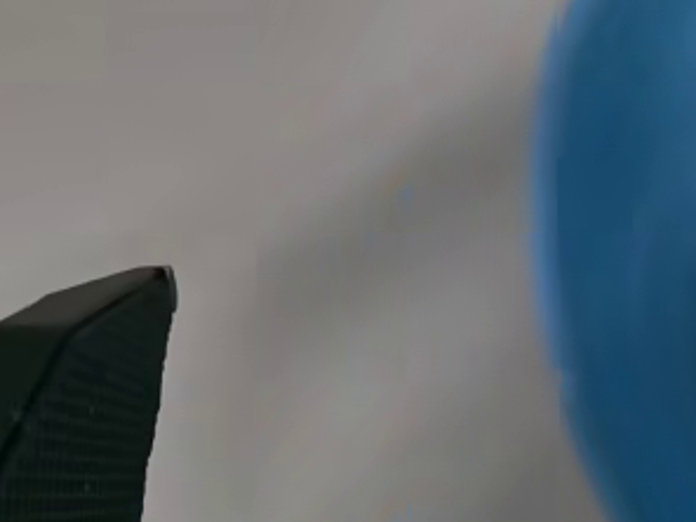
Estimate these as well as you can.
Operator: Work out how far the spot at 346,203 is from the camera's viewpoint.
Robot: Its depth is about 14.2cm.
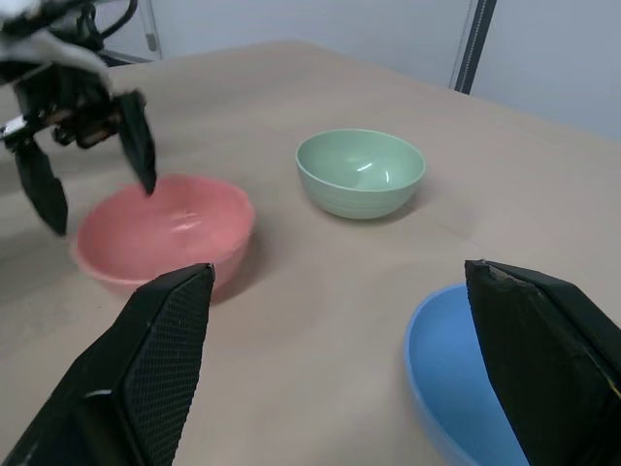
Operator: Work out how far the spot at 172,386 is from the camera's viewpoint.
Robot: Its depth is about 7.2cm.
